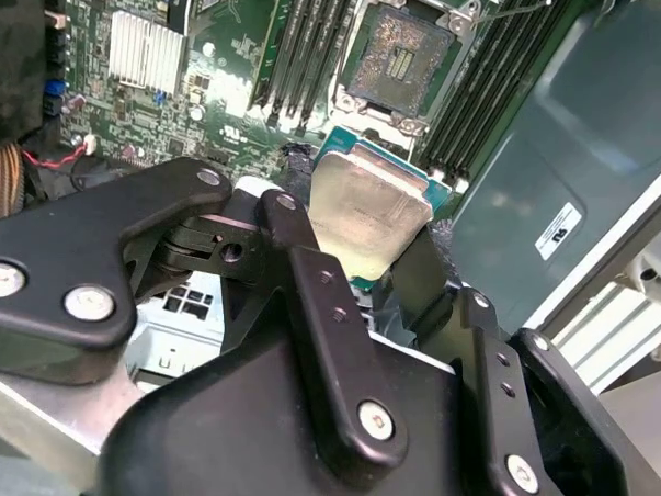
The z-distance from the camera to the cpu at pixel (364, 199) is 141 millimetres.
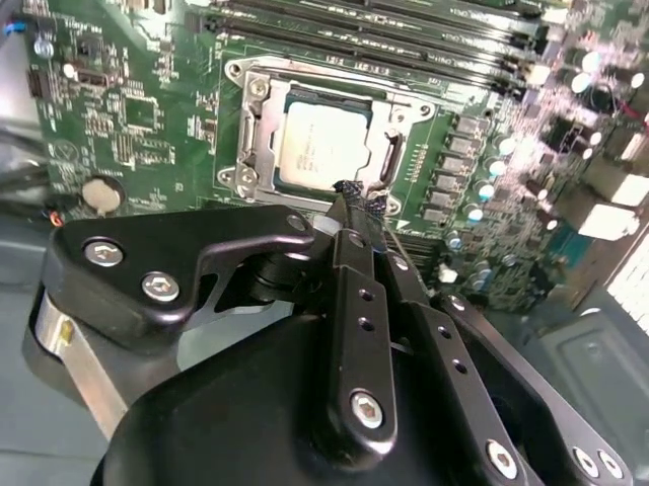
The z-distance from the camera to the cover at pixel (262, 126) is 197 millimetres.
